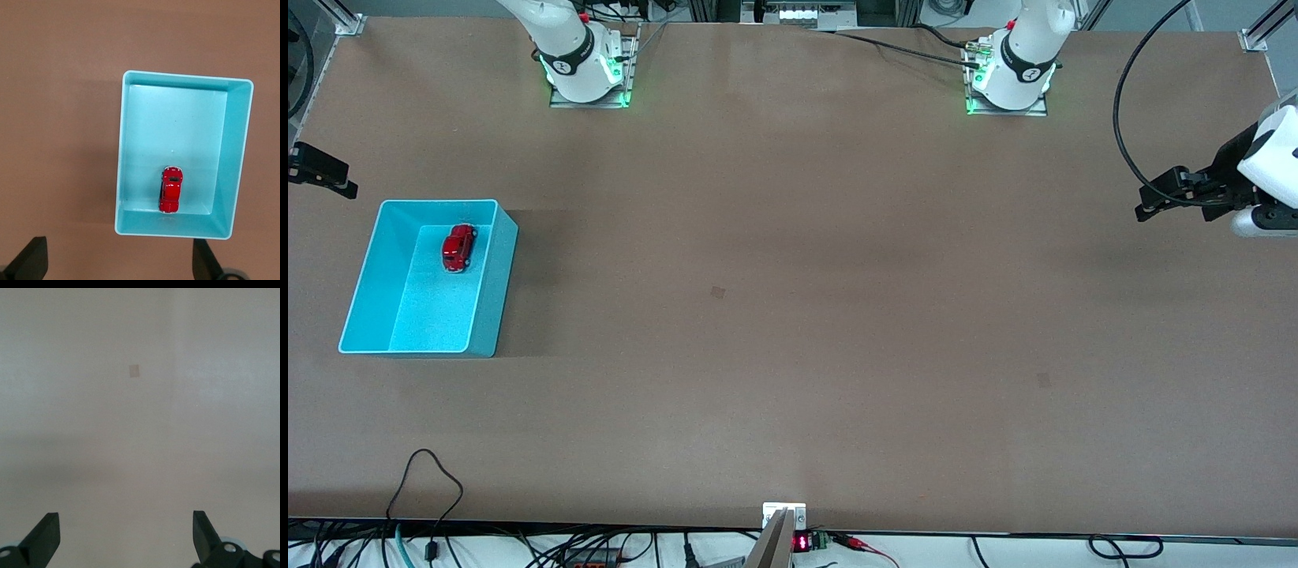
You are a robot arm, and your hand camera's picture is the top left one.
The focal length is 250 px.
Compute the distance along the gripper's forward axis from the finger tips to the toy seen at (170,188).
About 364mm
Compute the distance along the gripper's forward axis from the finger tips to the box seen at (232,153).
About 353mm
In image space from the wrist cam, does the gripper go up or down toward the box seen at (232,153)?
Up
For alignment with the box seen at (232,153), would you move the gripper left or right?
Right
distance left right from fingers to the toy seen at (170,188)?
Right by 83mm
